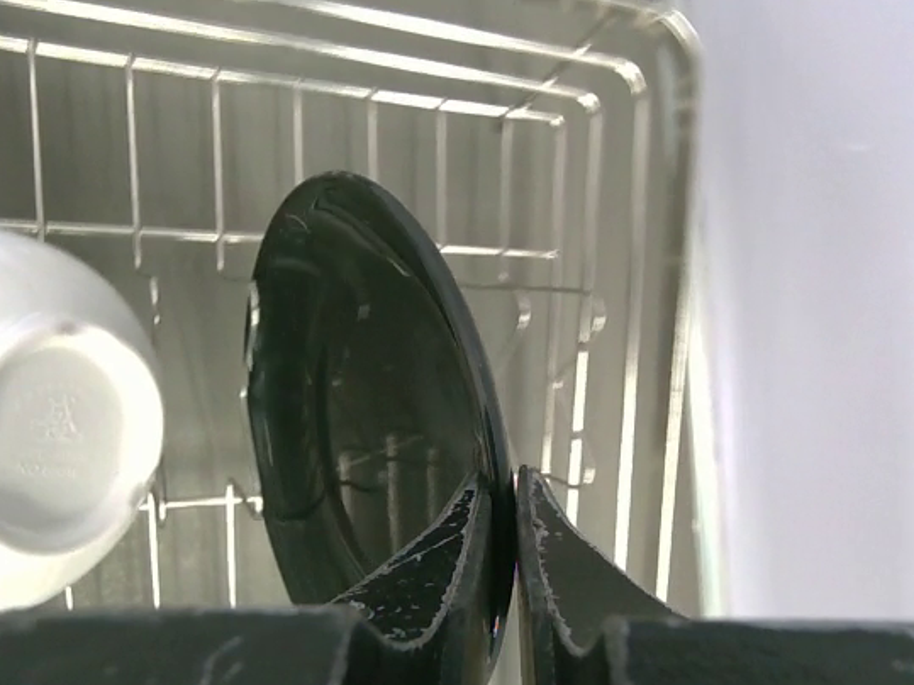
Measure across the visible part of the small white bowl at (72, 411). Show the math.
Real size ≈ 8.7 cm
Opposite edges: (71, 256), (71, 584)
Apparent size = 584 − 256 = 328 px
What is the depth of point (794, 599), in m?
0.422
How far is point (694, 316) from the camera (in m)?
0.384
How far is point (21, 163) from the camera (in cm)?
25.2
